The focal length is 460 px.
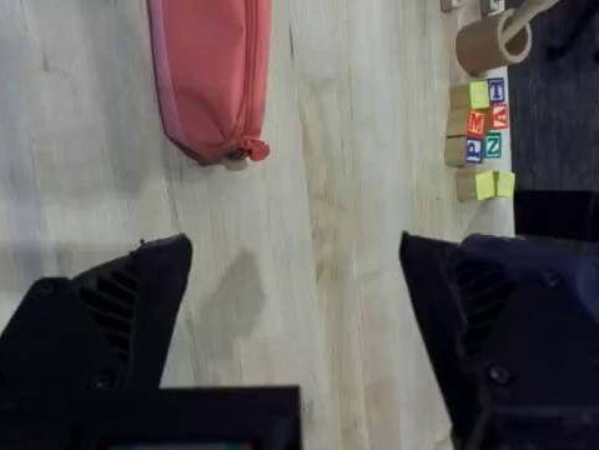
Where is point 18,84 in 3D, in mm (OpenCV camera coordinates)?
(-203, -101, 325)

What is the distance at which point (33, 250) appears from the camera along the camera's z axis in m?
0.34

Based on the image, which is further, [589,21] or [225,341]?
[589,21]

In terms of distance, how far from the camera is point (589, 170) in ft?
7.30

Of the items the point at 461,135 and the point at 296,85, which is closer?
the point at 296,85

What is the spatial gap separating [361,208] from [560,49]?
6.515ft

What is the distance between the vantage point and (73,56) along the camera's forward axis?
0.34m

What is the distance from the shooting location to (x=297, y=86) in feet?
1.43

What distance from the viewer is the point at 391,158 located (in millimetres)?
501

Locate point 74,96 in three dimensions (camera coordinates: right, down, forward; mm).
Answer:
(-172, -98, 344)

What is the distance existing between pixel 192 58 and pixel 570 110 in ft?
7.42

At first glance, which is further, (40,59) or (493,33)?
(493,33)

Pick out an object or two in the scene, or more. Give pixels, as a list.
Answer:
- brown cup-like ring (494, 41)

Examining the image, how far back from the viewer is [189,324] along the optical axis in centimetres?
40.1

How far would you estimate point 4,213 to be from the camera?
327 mm

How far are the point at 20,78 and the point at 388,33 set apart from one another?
0.35 m

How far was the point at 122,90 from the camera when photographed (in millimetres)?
360

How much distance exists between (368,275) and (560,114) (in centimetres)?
200.8
